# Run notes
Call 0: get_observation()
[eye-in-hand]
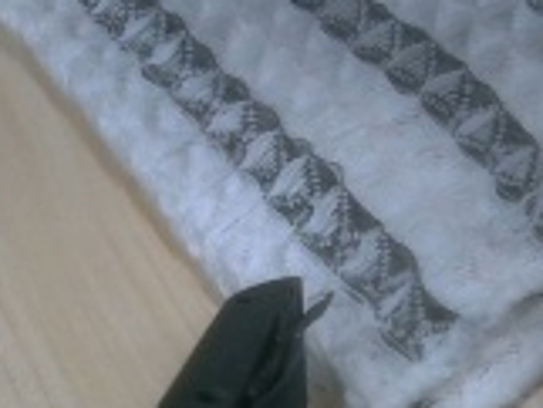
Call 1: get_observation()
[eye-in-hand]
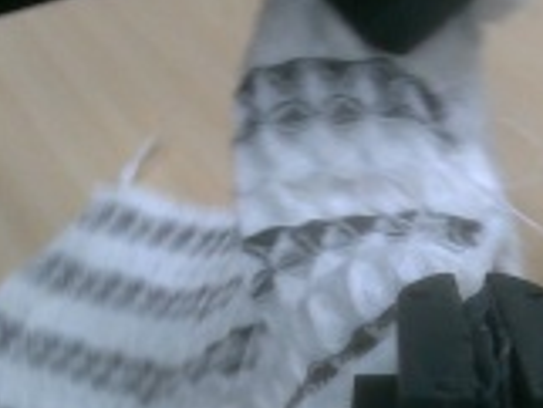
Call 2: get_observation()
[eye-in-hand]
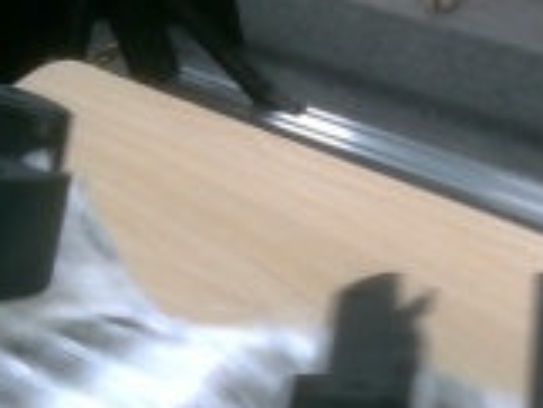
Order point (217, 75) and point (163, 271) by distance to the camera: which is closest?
It's point (163, 271).

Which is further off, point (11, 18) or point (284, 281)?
It's point (11, 18).

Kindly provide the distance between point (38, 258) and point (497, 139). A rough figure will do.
Approximately 135 cm.

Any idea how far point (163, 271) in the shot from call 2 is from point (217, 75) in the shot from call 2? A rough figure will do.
Around 125 cm.

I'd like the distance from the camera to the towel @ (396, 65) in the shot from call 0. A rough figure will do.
Somewhere near 14 cm.

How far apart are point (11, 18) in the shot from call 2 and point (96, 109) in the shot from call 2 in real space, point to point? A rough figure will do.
About 91 cm, straight-line.

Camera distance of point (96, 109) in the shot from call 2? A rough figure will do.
The depth is 55 cm.

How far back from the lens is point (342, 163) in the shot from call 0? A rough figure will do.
13 cm or so.

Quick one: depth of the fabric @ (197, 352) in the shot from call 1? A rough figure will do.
That's 27 cm.

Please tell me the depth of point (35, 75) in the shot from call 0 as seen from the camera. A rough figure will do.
Around 16 cm.

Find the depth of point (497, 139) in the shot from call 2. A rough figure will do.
Roughly 139 cm.

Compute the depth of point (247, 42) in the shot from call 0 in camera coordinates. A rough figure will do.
Looks like 15 cm.

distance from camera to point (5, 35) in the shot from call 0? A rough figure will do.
The depth is 17 cm.

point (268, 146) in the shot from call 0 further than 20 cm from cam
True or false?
false

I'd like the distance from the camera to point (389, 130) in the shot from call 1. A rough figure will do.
Depth: 13 cm.

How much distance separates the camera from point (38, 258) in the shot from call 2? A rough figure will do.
Approximately 14 cm.

